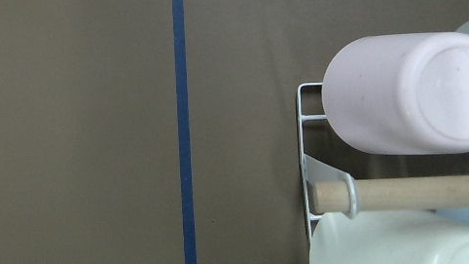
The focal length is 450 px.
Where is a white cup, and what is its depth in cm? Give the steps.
Location: (415, 94)
Edges: (414, 33), (414, 153)
Size in pixels = 153 - 33 = 120 px
Physical size ≈ 6.0 cm
Distance from the camera = focal length * physical size / size in pixels = 450 * 6.0 / 120 = 22.5 cm
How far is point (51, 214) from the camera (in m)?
0.390
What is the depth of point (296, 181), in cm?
36.6
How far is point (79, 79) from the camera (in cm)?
39.9
